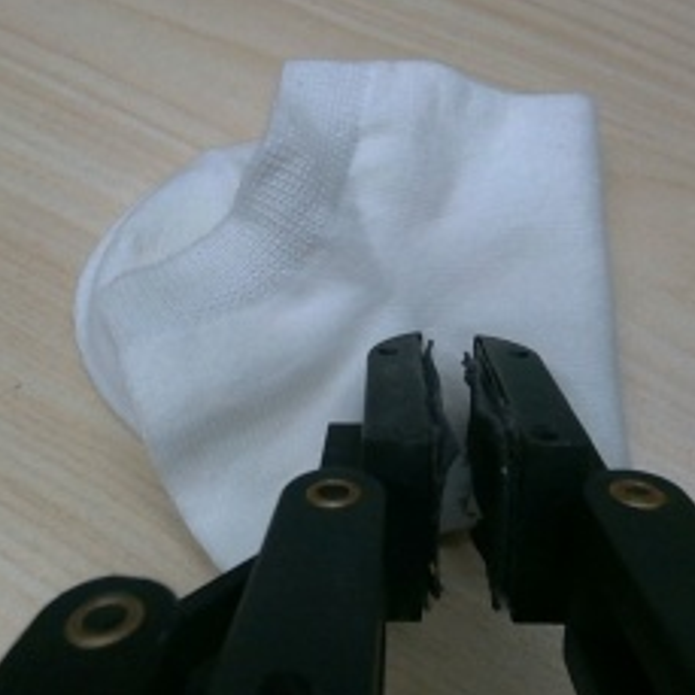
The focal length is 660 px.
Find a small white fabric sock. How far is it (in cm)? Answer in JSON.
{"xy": [402, 220], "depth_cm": 10.3}
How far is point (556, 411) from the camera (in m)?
0.077
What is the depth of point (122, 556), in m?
0.107
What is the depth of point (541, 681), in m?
0.101
